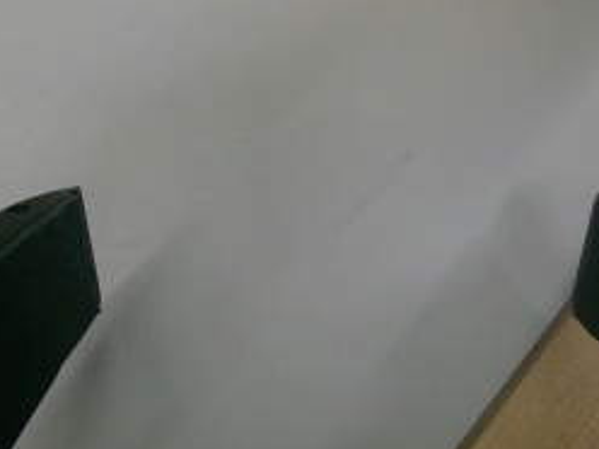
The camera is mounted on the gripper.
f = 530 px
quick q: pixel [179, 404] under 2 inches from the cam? No
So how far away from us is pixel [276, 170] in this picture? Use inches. 4.8
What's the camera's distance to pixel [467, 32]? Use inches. 5.4
